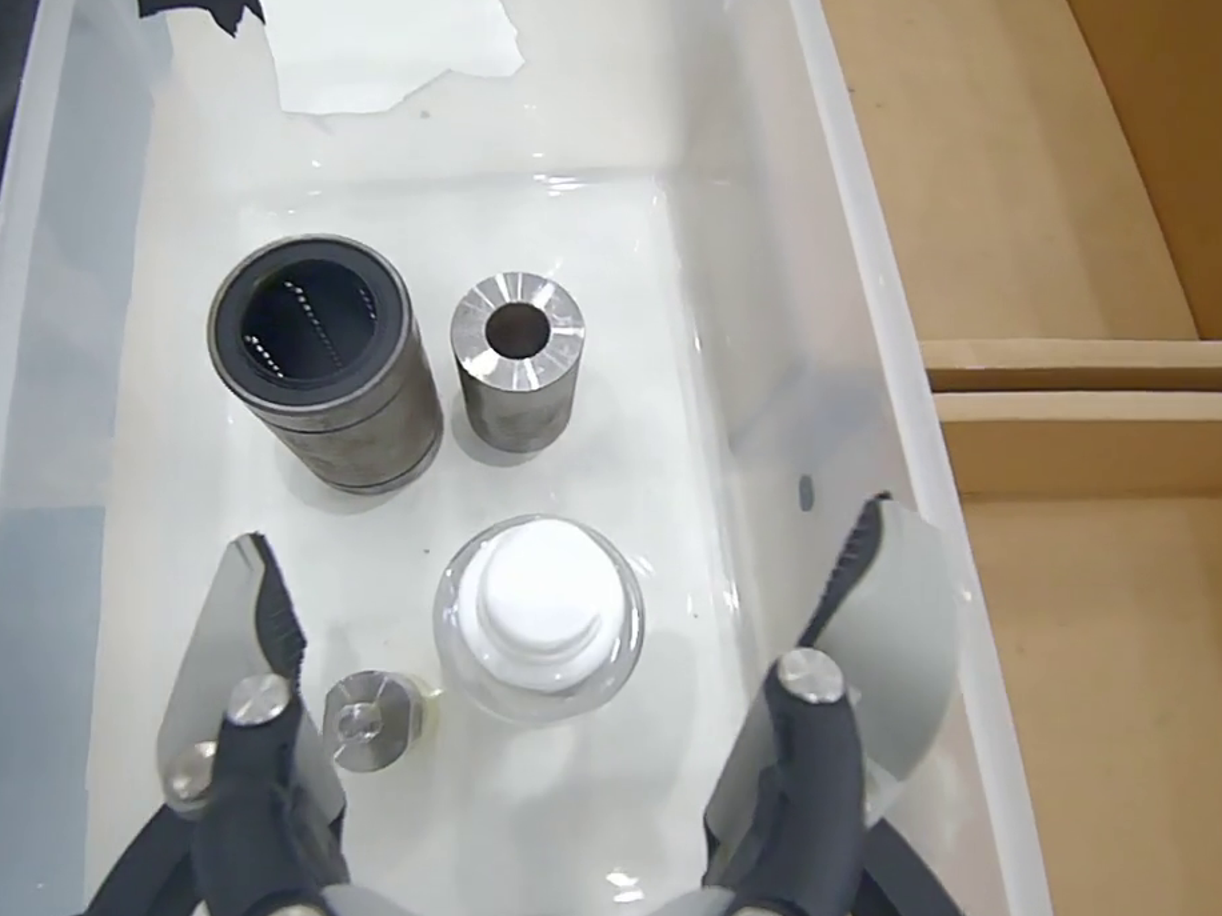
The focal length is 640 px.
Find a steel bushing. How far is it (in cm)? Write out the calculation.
Pixel: (519, 364)
Endpoints: (453, 350), (577, 374)
Size in pixels = sqrt((577 - 453)^2 + (374 - 350)^2) = 126 px
True size ≈ 3.5 cm
Distance from the camera = focal length * true size / size in pixels = 640 * 3.5 / 126 = 17.8 cm
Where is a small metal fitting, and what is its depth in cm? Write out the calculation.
Pixel: (363, 723)
Endpoints: (372, 671), (372, 772)
Size in pixels = 772 - 671 = 101 px
True size ≈ 2.4 cm
Distance from the camera = focal length * true size / size in pixels = 640 * 2.4 / 101 = 15.2 cm
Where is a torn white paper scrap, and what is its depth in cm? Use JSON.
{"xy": [384, 26], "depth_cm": 18.7}
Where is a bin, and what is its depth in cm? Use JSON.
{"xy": [871, 280], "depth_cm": 13.5}
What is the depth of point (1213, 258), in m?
0.232
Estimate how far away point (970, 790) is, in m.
0.112
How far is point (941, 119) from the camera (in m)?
0.262
